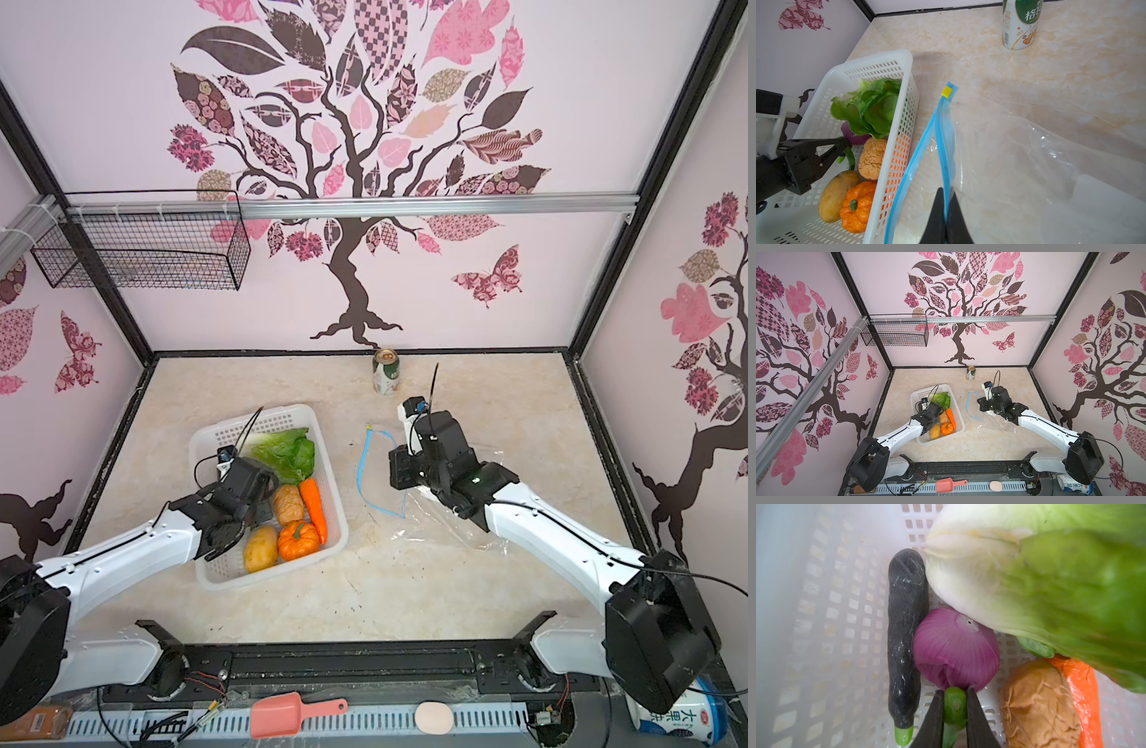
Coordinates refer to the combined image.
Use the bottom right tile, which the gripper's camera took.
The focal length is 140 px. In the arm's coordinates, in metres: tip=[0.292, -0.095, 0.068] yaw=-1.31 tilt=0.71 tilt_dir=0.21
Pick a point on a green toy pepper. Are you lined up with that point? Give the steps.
Green toy pepper: pixel (954, 706)
Where the gripper would land if it went straight down: (952, 698)
Gap right in the image: about 0.000 m
Gap up in the image: about 0.001 m
Image right, in the arm's axes = (cos(yaw), sin(yaw)) = (cos(-1.31), sin(-1.31)) = (0.258, -0.966)
Image up, in the arm's axes = (-sin(yaw), cos(yaw)) = (0.966, 0.258)
Move = gap right * image right + gap up * image up = 0.000 * (0.258, -0.966) + 0.001 * (0.966, 0.258) = (0.001, 0.000) m
Goal = tip + move = (0.292, -0.095) + (0.001, 0.000) = (0.293, -0.095) m
Distance to move = sqrt(0.001^2 + 0.000^2) = 0.001 m
Lined up (within 0.02 m)? 0.001 < 0.02, so yes
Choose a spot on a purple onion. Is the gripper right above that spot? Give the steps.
Purple onion: pixel (956, 649)
Where the gripper would land if it went straight down: (952, 698)
Gap right in the image: about 0.003 m
Gap up in the image: about 0.031 m
Image right, in the arm's axes = (cos(yaw), sin(yaw)) = (cos(-1.31), sin(-1.31)) = (0.258, -0.966)
Image up, in the arm's axes = (-sin(yaw), cos(yaw)) = (0.966, 0.258)
Move = gap right * image right + gap up * image up = 0.003 * (0.258, -0.966) + 0.031 * (0.966, 0.258) = (0.031, 0.005) m
Goal = tip + move = (0.292, -0.095) + (0.031, 0.005) = (0.323, -0.090) m
Distance to move = sqrt(0.031^2 + 0.005^2) = 0.031 m
Lined up (within 0.02 m)? 0.031 >= 0.02, so no
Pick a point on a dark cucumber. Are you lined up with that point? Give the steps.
Dark cucumber: pixel (906, 630)
Where the gripper would land if it went straight down: (952, 698)
Gap right in the image: about -0.038 m
Gap up in the image: about 0.047 m
Image right, in the arm's axes = (cos(yaw), sin(yaw)) = (cos(-1.31), sin(-1.31)) = (0.258, -0.966)
Image up, in the arm's axes = (-sin(yaw), cos(yaw)) = (0.966, 0.258)
Move = gap right * image right + gap up * image up = -0.038 * (0.258, -0.966) + 0.047 * (0.966, 0.258) = (0.036, 0.049) m
Goal = tip + move = (0.292, -0.095) + (0.036, 0.049) = (0.328, -0.046) m
Distance to move = sqrt(0.036^2 + 0.049^2) = 0.061 m
Lined up (within 0.02 m)? 0.061 >= 0.02, so no
